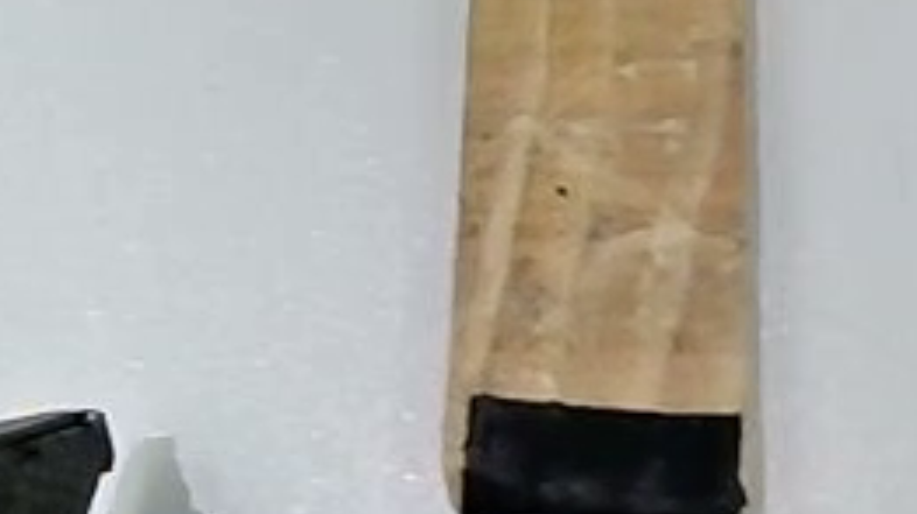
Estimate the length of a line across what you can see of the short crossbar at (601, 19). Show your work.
Physical span ≈ 3.0 cm
Opposite edges: (470, 19), (750, 19)
Span in pixels = 750 - 470 = 280 px
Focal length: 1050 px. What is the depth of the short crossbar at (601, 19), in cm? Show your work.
Distance from the camera = focal length * physical span / span in pixels = 1050 * 3.0 / 280 = 11.2 cm
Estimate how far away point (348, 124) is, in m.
0.123
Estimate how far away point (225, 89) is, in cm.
12.6
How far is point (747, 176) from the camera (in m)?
0.107
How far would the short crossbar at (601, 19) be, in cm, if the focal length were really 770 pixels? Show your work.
Distance from the camera = focal length * physical span / span in pixels = 770 * 3.0 / 280 = 8.2 cm
